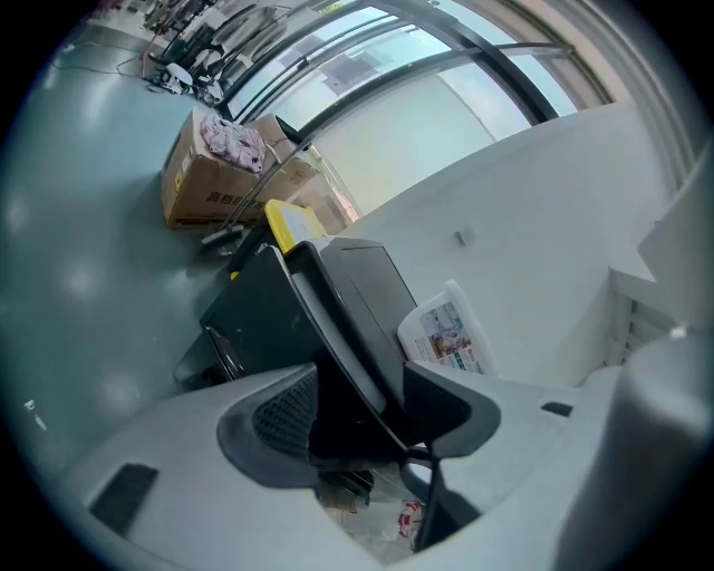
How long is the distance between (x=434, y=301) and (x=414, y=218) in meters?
0.775

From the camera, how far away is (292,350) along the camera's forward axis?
10.5cm

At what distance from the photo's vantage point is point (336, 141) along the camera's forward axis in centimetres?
112.0

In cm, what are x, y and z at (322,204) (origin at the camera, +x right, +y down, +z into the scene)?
(-29.4, -64.4, 128.6)

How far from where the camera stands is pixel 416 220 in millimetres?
839

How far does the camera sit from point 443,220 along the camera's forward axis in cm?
80.9

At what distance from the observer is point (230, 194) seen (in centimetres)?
70.7

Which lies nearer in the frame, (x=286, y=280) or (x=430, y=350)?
(x=286, y=280)

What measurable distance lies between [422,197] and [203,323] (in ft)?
3.157

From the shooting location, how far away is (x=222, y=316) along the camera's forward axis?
4.70 inches

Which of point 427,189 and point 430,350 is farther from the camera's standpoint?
point 427,189

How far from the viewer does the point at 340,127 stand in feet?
3.550

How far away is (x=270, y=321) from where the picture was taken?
10.8cm

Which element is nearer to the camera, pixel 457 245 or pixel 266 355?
pixel 266 355

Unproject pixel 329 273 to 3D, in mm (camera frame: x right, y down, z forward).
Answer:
(-25, -8, 142)

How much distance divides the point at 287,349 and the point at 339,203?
1.334m

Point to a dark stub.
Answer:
(214, 349)

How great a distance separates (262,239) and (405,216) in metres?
0.716
